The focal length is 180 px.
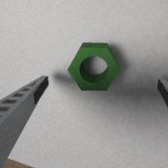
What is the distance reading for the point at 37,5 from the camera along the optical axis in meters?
0.151

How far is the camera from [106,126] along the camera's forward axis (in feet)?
0.643

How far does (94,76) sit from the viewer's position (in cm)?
16.6

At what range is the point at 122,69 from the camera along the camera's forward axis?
0.545ft

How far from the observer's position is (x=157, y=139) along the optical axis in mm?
196

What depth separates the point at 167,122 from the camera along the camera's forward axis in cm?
18.6

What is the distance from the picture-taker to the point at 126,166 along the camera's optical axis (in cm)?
21.7

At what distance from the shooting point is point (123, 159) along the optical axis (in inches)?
8.38

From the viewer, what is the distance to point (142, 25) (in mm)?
146

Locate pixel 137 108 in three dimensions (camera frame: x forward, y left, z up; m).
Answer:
(0.182, -0.057, -0.025)
